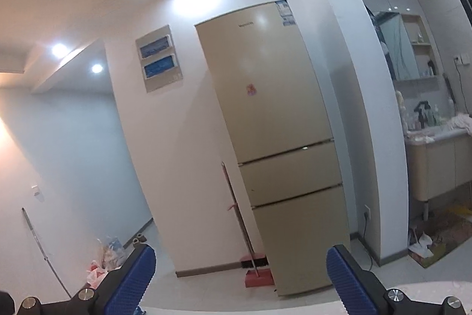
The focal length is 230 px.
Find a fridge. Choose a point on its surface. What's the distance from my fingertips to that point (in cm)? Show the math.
Where the fingertips would meet: pixel (242, 245), depth ≈ 12.9 cm
Fridge: pixel (264, 81), depth ≈ 108.2 cm
Forward = object depth - fingertip depth = 108.2 - 12.9 = 95.3 cm
Right of the fingertips ≈ 12.1 cm
Down from the fingertips ≈ -53.8 cm
Total distance = √(forward² + right² + down²) = √(95.3² + 12.1² + (-53.8)²) = 110.1 cm
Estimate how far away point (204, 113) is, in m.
1.635
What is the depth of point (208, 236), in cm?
187.1
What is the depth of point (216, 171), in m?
1.726
